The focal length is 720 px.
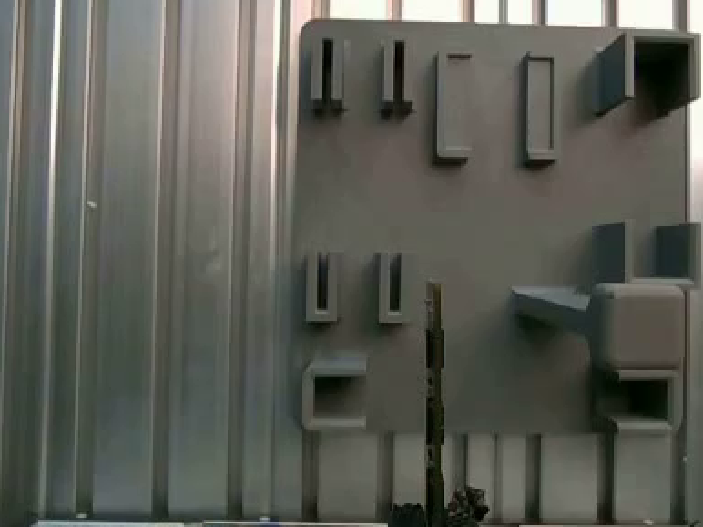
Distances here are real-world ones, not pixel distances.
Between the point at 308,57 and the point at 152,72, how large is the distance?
8.4cm

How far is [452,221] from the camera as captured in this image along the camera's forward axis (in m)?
0.378

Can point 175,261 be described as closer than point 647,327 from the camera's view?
No

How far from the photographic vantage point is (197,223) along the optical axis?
386 millimetres

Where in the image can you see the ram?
(434, 372)

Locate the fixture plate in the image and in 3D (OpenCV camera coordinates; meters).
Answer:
(498, 228), at (0.077, -0.018, 0.377)

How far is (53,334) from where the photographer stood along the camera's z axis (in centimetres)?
38.8

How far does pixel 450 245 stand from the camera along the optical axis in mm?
378

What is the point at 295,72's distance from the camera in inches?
15.14

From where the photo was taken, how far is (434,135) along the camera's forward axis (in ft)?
1.237

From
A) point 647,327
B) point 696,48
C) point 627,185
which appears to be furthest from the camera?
point 627,185

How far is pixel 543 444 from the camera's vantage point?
38.4 cm

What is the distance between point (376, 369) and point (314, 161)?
0.371ft

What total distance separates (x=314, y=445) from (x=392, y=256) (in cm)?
10.9

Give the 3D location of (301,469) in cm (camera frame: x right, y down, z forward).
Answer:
(-2.6, 10.8, 38.5)

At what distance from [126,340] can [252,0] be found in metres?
0.193

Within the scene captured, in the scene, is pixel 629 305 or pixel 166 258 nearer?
pixel 629 305

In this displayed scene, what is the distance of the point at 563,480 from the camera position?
1.263ft

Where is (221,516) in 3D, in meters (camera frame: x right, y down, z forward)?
(-0.068, 0.132, 0.384)
